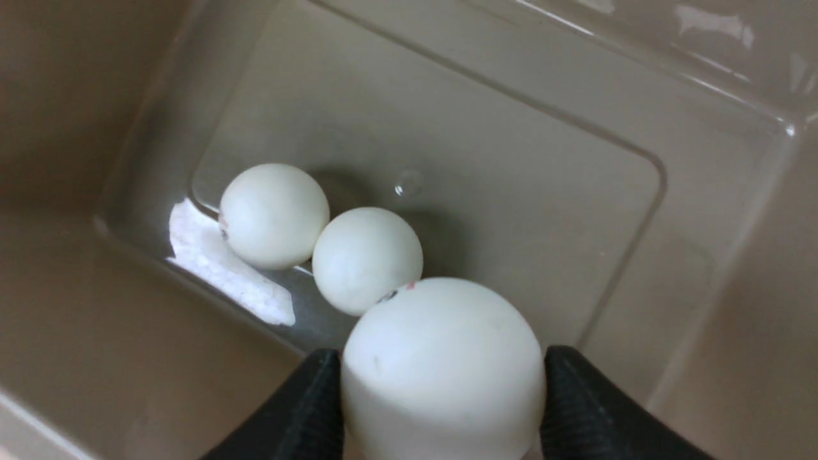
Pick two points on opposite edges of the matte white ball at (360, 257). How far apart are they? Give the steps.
True size: about 3.8 cm
Opposite edges: (317, 285), (410, 227)
Apparent size = sqrt((410 - 317)^2 + (285 - 227)^2) = 110 px
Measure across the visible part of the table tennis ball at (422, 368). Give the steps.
True size: about 3.6 cm
Opposite edges: (342, 368), (543, 368)
Apparent size = 543 - 342 = 201 px
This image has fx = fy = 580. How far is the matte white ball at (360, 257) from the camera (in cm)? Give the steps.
Distance from the camera = focal length * true size / apparent size = 580 * 3.8 / 110 = 20.0 cm
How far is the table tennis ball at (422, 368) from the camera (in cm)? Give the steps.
Distance from the camera = focal length * true size / apparent size = 580 * 3.6 / 201 = 10.4 cm
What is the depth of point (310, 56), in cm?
23.7
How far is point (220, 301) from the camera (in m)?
0.242
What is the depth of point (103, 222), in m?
0.256
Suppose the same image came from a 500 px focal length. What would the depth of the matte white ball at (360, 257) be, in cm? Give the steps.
Distance from the camera = focal length * true size / apparent size = 500 * 3.8 / 110 = 17.3 cm
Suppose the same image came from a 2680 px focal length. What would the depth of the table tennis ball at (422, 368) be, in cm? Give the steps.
Distance from the camera = focal length * true size / apparent size = 2680 * 3.6 / 201 = 48.0 cm
